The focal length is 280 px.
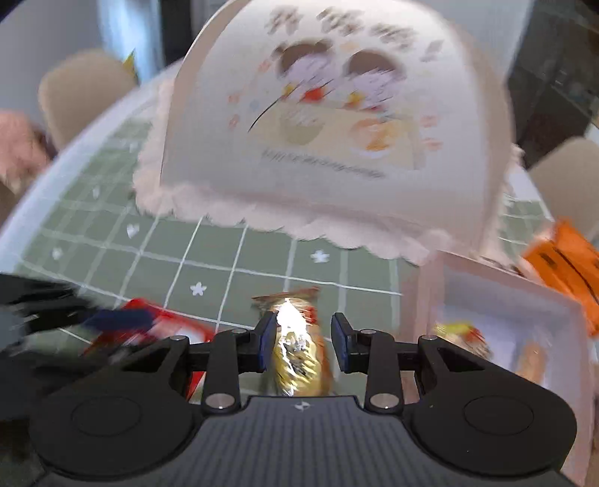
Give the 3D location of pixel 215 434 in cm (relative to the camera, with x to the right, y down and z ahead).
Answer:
(-1.7, 3.5, 4.4)

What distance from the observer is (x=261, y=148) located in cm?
25.4

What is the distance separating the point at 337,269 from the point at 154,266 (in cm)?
16.8

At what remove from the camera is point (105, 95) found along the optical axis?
2.130 ft

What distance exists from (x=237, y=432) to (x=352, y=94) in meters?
0.26

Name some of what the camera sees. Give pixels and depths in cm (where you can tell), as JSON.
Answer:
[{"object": "white box", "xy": [505, 300], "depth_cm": 18.7}, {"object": "orange package", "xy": [562, 262]}, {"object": "gold foil snack", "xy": [298, 360], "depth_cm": 17.5}]

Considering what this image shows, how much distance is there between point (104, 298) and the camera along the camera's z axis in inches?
8.12

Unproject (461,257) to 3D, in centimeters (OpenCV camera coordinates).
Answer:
(11.4, 0.3, 17.8)

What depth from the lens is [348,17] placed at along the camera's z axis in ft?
0.67

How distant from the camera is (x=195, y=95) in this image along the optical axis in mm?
238

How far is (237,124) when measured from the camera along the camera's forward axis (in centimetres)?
24.7

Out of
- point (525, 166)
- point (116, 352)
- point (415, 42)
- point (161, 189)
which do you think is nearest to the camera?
point (116, 352)

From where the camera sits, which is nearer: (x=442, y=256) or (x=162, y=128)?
(x=442, y=256)

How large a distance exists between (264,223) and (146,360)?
0.21 m

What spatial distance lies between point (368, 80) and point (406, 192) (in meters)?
0.11

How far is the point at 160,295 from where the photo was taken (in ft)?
0.71

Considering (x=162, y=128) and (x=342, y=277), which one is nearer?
(x=342, y=277)

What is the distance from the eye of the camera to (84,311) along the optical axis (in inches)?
5.50
